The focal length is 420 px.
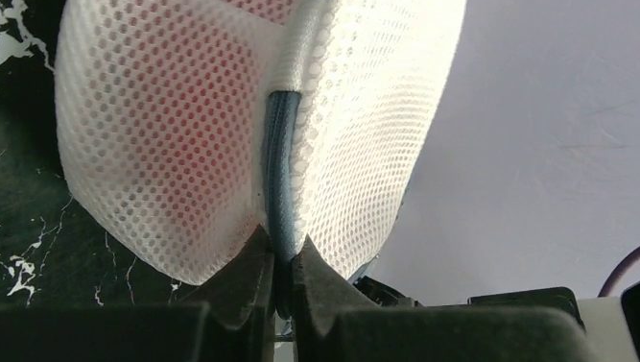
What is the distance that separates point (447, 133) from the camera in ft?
2.04

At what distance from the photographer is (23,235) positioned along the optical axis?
7.25 inches

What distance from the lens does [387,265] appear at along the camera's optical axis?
0.73 metres

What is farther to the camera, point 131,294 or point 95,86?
point 131,294

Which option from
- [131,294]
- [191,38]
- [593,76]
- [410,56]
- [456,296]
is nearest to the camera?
[191,38]

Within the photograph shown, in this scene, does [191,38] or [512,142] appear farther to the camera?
[512,142]

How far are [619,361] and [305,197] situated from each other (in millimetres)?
174

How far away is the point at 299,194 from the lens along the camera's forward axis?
0.377 ft

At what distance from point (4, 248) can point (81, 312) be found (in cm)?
19.4

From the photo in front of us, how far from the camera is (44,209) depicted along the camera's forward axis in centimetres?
18.8

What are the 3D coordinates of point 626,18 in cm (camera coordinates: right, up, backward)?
(33.9, 18.0, -48.4)

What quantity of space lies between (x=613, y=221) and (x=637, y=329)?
39.9 cm

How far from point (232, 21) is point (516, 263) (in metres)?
0.59

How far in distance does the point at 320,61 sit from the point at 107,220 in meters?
0.11

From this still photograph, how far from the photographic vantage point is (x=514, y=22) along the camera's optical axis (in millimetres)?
543

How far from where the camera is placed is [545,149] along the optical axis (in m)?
0.56

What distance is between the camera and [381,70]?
14.9 cm

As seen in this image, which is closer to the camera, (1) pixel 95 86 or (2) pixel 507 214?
(1) pixel 95 86

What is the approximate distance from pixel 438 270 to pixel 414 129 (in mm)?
527

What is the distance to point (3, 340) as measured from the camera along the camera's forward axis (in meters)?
0.03

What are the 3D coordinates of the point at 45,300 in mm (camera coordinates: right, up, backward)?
(-147, -64, -209)

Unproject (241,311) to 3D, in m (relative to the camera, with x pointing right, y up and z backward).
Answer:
(-0.014, -0.024, -0.074)

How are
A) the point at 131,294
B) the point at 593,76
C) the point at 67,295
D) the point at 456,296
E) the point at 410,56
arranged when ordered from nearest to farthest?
the point at 410,56 → the point at 67,295 → the point at 131,294 → the point at 593,76 → the point at 456,296
